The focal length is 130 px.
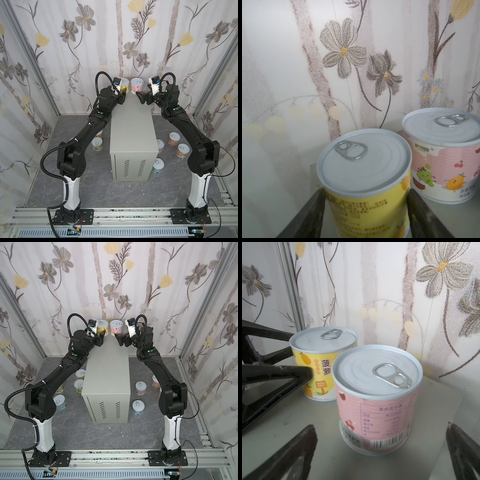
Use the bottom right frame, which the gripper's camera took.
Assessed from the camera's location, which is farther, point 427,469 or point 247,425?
point 247,425

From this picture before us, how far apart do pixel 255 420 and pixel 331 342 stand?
0.095 meters

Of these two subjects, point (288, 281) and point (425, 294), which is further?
point (288, 281)

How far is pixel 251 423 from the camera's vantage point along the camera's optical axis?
0.457ft

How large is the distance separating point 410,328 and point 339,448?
257mm

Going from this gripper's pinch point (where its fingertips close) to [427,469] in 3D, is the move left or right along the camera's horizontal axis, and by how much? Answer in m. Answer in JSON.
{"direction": "right", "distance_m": 0.039}

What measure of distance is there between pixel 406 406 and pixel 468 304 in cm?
21.6

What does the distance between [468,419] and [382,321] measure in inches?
11.21

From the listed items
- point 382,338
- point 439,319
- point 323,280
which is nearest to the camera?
point 439,319

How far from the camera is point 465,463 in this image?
6.8 centimetres

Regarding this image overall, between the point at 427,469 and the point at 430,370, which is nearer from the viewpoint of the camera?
the point at 427,469

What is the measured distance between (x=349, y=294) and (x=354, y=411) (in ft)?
1.253

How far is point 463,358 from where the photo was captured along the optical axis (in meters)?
0.229

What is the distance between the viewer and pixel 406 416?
4.01 inches

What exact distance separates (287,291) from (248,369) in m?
0.620

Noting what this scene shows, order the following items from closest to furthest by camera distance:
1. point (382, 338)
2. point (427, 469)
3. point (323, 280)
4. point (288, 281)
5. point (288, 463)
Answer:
1. point (288, 463)
2. point (427, 469)
3. point (382, 338)
4. point (323, 280)
5. point (288, 281)

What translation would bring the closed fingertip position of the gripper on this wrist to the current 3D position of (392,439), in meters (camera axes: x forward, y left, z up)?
(0.014, -0.013, -0.012)

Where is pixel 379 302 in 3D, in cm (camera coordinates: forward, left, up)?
(33.5, -4.9, 13.9)

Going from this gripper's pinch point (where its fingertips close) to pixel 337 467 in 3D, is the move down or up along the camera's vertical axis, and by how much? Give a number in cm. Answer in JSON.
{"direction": "down", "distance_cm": 3.0}

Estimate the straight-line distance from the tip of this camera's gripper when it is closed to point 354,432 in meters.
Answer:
0.023

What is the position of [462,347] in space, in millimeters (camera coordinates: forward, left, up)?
(224, -190, 24)

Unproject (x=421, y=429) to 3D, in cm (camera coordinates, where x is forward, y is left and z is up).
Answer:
(12.9, -6.1, -6.4)

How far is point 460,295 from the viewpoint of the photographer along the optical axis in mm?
202

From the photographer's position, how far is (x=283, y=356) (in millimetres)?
198

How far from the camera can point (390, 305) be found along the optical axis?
12.37 inches

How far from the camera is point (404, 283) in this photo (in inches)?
10.61

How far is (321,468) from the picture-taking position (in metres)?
0.112
